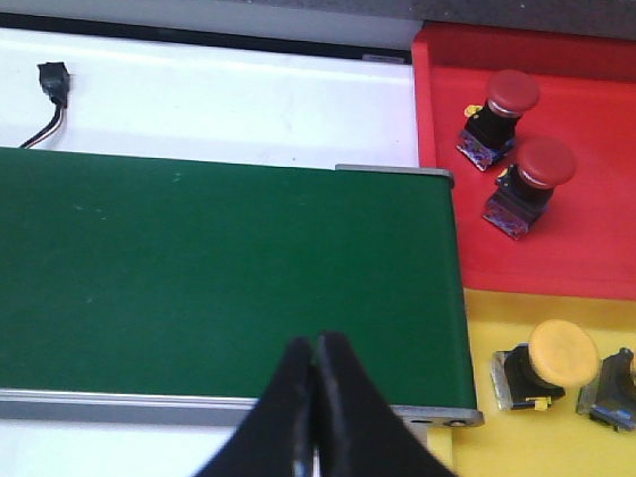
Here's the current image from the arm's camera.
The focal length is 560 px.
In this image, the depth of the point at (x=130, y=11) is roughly 48 cm.
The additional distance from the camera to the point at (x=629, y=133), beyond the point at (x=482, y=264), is 7 cm.
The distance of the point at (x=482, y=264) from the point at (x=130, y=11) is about 36 cm.
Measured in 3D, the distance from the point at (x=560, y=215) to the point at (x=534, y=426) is 16 cm.
